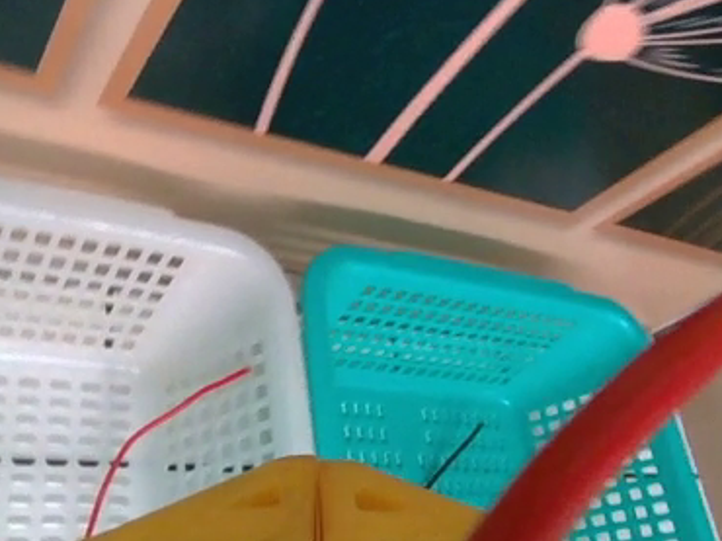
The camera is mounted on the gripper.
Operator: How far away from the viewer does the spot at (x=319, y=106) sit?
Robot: 38.5 centimetres
